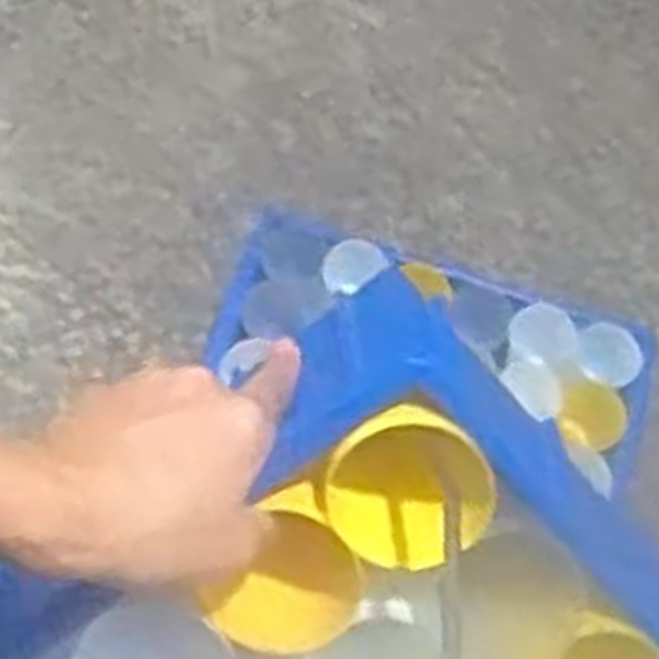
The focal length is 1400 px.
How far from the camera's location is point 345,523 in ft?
1.746

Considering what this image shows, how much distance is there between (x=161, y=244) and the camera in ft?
4.598

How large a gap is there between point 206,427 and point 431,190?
3.334ft

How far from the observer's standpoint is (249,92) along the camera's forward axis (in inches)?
58.17

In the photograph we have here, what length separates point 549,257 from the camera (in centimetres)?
146.2

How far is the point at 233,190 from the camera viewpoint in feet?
4.730

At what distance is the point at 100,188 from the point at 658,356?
23.02 inches

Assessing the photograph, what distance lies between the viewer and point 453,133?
148.5 cm

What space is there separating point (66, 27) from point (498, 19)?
0.470 m

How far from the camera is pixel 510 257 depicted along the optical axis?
1.463m

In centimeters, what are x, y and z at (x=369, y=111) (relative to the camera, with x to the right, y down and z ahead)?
(4.3, -23.4, 148.4)

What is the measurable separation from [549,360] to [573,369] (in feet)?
0.083

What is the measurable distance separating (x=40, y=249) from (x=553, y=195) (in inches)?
21.15

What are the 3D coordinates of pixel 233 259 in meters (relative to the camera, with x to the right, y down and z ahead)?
(-0.096, -0.070, 1.385)

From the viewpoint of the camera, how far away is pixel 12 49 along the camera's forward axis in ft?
4.772

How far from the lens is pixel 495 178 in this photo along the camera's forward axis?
1.479m

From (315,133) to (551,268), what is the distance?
0.286 meters

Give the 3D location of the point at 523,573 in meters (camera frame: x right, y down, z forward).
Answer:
(0.077, 0.097, 0.564)
